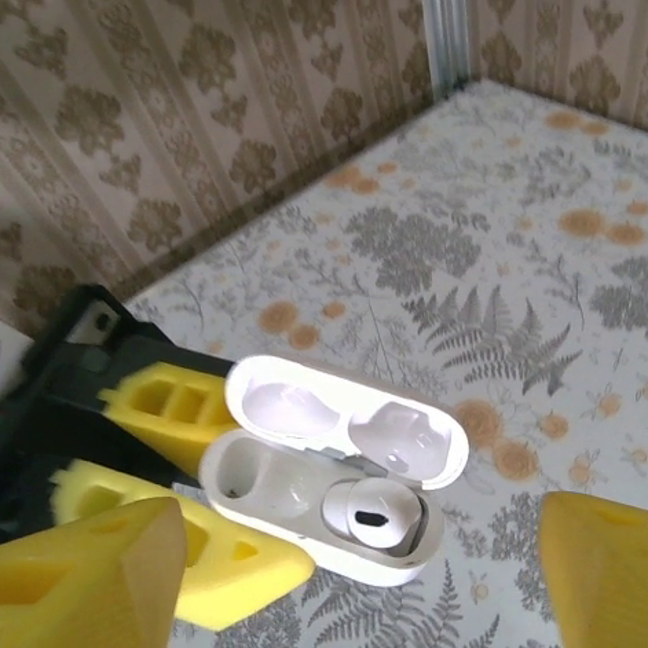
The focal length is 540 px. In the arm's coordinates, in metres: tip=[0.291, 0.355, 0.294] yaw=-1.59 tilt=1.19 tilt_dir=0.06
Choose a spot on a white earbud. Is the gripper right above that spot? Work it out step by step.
White earbud: at (374, 511)
Going straight down, the gripper lands at: (396, 585)
Error right in the picture ≈ -0.002 m
Error up in the picture ≈ 0.013 m
Picture right, in the arm's axes = (cos(yaw), sin(yaw)) = (cos(-1.59), sin(-1.59)) = (-0.019, -1.000)
Picture up, in the arm's axes = (-sin(yaw), cos(yaw)) = (1.000, -0.019)
Move = error right × picture right + error up × picture up = -0.002 × (-0.019, -1.000) + 0.013 × (1.000, -0.019) = (0.013, 0.002) m
New position = tip + move = (0.291, 0.355) + (0.013, 0.002) = (0.304, 0.357) m
Length of the move = √(0.013² + 0.002²) = 0.013 m
Lined up (within 0.02 m)? 0.013 < 0.02, so yes
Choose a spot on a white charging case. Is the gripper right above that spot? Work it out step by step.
White charging case: at (322, 427)
Going straight down, the gripper lands at: (396, 585)
Error right in the picture ≈ -0.013 m
Error up in the picture ≈ 0.032 m
Picture right, in the arm's axes = (cos(yaw), sin(yaw)) = (cos(-1.59), sin(-1.59)) = (-0.019, -1.000)
Picture up, in the arm's axes = (-sin(yaw), cos(yaw)) = (1.000, -0.019)
Move = error right × picture right + error up × picture up = -0.013 × (-0.019, -1.000) + 0.032 × (1.000, -0.019) = (0.032, 0.012) m
New position = tip + move = (0.291, 0.355) + (0.032, 0.012) = (0.323, 0.367) m
Length of the move = √(0.032² + 0.012²) = 0.034 m
Lined up (within 0.02 m)? 0.034 ≥ 0.02, so no
